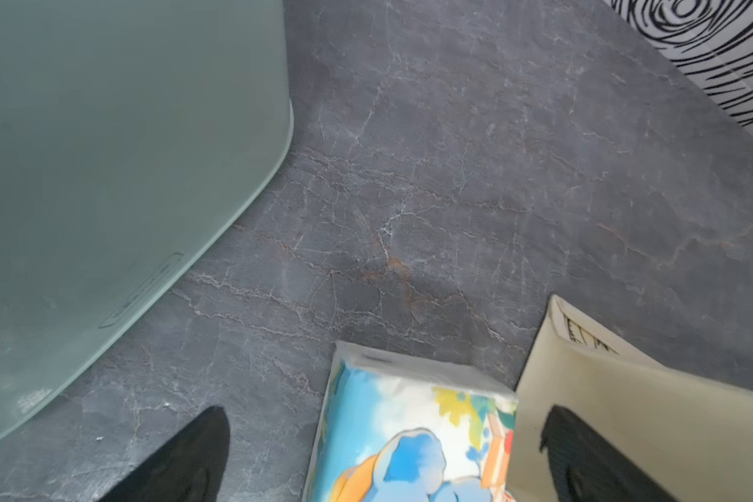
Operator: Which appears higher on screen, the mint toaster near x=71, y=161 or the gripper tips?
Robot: the mint toaster near x=71, y=161
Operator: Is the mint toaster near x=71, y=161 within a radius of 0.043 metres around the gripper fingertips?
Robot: no
